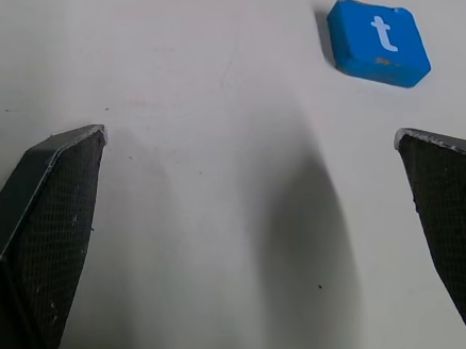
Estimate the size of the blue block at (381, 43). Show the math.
Real size ≈ 3.4 cm
Opposite edges: (330, 35), (424, 51)
Size in the image = √((424 - 330)² + (51 - 35)²) = 95 px
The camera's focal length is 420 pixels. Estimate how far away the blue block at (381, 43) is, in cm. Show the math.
Distance = focal length × real size / size in the image = 420 × 3.4 / 95 = 15.0 cm
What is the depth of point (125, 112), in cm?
12.6
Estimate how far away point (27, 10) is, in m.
0.143
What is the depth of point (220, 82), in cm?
14.1
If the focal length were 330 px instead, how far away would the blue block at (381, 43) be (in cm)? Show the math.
Distance = focal length × real size / size in the image = 330 × 3.4 / 95 = 11.8 cm
